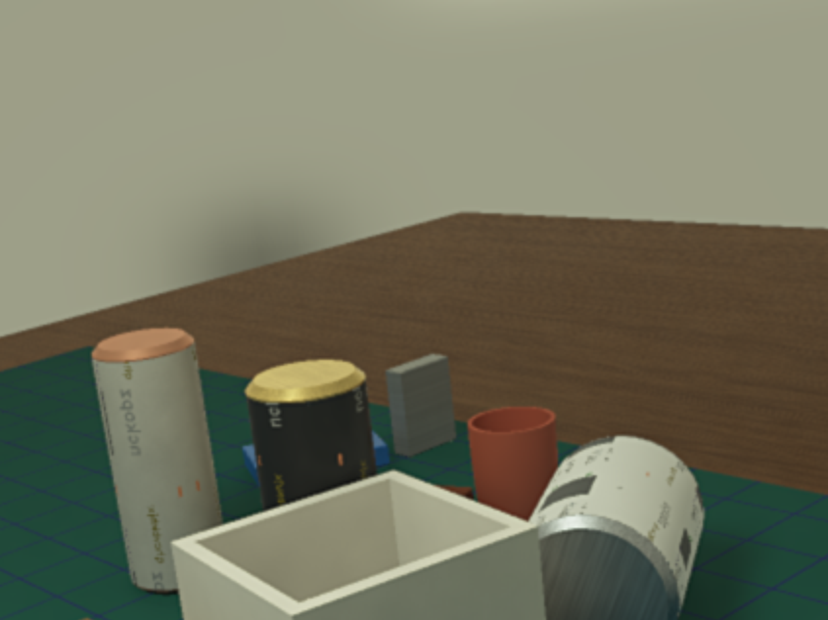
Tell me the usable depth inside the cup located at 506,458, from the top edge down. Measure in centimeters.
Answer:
5.6 cm.
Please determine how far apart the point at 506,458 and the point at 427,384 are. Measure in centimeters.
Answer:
18.3 cm.
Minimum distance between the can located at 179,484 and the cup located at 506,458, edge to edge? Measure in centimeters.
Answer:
13.7 cm.
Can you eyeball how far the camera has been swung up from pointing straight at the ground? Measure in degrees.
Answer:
77°.
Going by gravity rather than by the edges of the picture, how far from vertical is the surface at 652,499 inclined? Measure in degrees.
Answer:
51°.
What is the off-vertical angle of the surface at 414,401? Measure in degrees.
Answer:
1°.
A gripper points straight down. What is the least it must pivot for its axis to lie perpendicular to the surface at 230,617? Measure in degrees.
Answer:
90°.
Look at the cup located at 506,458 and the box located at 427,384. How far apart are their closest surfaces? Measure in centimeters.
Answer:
13.0 cm.
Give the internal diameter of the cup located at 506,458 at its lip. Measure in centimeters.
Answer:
4.2 cm.
